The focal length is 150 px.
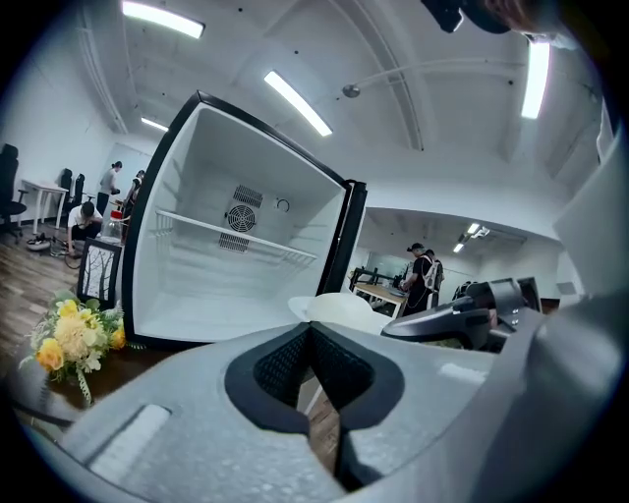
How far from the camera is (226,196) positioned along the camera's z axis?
39.3 centimetres

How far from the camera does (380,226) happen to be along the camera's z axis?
435.4 centimetres

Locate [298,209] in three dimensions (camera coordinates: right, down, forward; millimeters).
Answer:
(-56, -147, 524)

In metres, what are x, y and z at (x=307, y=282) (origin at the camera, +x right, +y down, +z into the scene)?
(-0.018, 0.089, 0.404)

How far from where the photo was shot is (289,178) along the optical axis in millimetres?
383

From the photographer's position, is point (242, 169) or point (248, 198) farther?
point (248, 198)

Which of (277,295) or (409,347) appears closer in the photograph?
(409,347)

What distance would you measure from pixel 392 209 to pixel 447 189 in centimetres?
103.1

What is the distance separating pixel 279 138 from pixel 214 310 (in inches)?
17.09

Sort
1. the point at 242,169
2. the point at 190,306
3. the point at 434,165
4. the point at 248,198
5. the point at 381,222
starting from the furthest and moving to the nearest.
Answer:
the point at 381,222, the point at 434,165, the point at 248,198, the point at 242,169, the point at 190,306

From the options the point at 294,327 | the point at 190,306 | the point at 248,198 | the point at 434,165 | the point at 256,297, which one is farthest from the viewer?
the point at 434,165

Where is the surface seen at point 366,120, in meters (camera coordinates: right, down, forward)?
(0.987, -2.453, 2.183)

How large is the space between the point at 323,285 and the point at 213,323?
0.285 metres

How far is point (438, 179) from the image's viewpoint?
1.968m

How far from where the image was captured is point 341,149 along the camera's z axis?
10.517ft

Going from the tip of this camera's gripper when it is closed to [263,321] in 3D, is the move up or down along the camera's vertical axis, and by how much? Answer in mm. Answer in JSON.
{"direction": "down", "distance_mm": 140}

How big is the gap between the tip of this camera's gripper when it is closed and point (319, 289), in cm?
28.0

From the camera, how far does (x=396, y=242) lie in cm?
404.1

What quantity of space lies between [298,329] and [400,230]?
4.726m

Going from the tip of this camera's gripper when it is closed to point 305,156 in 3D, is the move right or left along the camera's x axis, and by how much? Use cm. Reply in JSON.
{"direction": "left", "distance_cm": 2.7}

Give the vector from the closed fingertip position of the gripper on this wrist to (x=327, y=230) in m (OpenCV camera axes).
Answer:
(0.030, -0.107, 0.283)

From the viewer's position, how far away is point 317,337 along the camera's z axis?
91mm

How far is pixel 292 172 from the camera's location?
35.1 cm

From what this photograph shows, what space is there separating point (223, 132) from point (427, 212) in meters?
2.815

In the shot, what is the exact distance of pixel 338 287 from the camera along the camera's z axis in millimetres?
367

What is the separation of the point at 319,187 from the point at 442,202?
2621 mm

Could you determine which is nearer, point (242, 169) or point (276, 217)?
point (242, 169)
